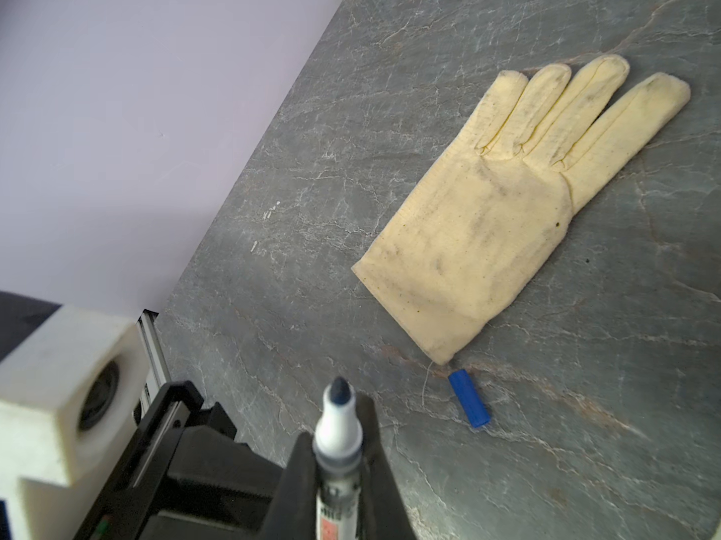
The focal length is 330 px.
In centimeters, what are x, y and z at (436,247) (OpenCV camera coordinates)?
(6.5, -1.9, 29.8)

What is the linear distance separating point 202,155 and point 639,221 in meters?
0.59

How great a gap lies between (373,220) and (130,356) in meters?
0.29

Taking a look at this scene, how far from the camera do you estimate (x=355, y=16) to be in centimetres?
54.1

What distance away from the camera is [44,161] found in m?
0.45

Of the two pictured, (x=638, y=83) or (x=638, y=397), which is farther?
(x=638, y=83)

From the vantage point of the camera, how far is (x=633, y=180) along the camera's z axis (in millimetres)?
235

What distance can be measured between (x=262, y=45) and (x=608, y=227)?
1.892 ft

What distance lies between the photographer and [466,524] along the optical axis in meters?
0.22

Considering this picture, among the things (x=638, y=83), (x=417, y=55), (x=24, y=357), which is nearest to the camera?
(x=24, y=357)

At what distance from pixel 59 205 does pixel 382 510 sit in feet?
2.09

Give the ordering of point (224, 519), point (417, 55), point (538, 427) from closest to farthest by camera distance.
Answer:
point (224, 519), point (538, 427), point (417, 55)

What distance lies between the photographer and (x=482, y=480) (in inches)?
8.87

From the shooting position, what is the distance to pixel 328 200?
0.41 metres

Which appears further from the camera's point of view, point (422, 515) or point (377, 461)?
point (422, 515)

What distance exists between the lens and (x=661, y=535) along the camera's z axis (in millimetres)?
178

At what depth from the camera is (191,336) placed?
49.3 centimetres

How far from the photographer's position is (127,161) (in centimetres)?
50.4

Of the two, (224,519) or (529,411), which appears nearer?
(224,519)

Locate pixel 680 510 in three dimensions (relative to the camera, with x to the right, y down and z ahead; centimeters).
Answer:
(15.3, 10.9, 17.7)

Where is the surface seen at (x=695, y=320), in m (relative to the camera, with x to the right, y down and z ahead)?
(0.180, 0.025, 0.196)

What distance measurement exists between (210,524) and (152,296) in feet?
1.99

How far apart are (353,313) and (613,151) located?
9.10 inches
